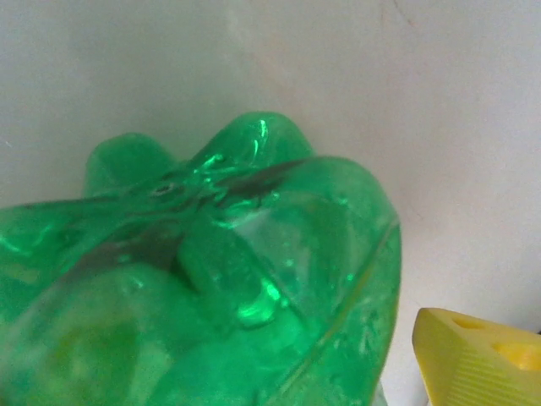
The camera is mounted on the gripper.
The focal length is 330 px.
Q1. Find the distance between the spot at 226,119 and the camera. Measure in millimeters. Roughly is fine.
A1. roughly 77 millimetres

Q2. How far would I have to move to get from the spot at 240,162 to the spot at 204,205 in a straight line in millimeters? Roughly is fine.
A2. roughly 15 millimetres

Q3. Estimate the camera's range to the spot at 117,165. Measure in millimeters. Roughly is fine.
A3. roughly 70 millimetres

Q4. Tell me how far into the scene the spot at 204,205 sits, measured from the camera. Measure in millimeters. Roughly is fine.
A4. roughly 66 millimetres

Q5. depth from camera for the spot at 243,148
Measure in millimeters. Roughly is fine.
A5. roughly 77 millimetres

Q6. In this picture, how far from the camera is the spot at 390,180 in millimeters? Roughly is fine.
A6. roughly 99 millimetres

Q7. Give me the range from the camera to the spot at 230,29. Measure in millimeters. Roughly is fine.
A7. roughly 69 millimetres

